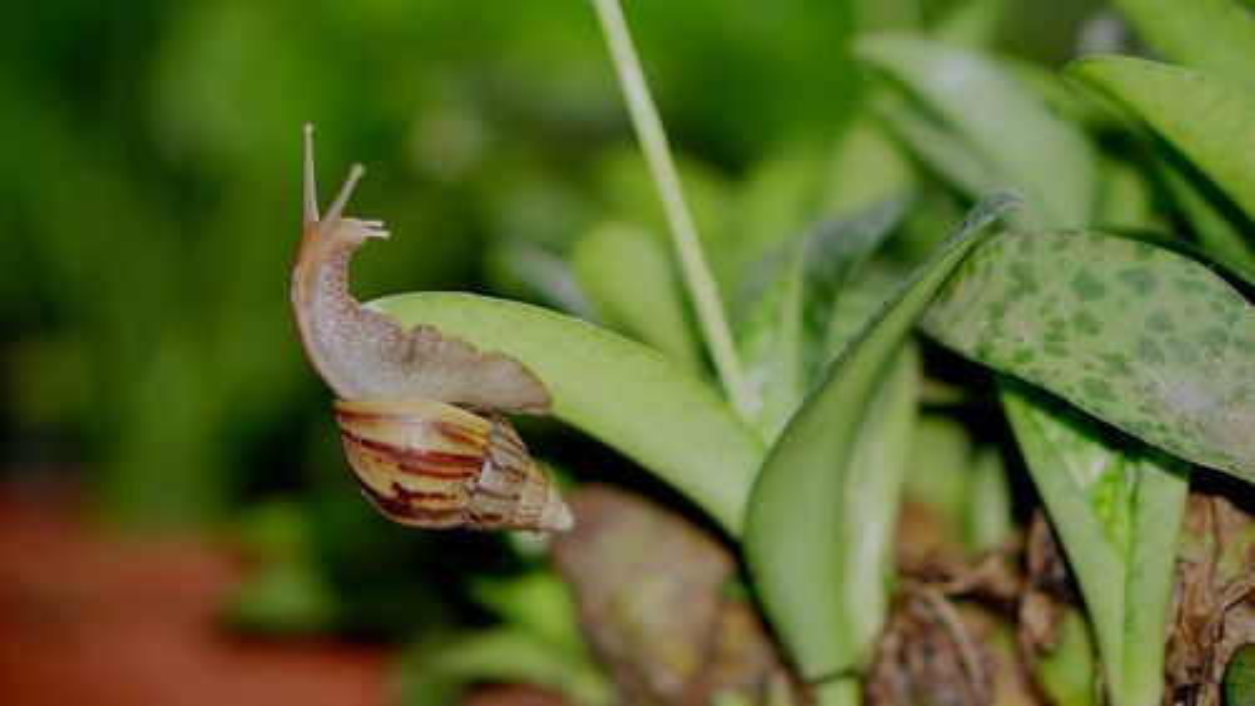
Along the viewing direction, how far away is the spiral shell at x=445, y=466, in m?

About 0.246 m.

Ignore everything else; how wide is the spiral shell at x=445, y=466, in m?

About 0.014 m.

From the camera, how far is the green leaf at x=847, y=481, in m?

About 0.290 m.

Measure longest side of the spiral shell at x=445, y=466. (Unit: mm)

About 28 mm.

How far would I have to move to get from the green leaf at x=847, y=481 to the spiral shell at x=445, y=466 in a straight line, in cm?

About 6.6 cm.

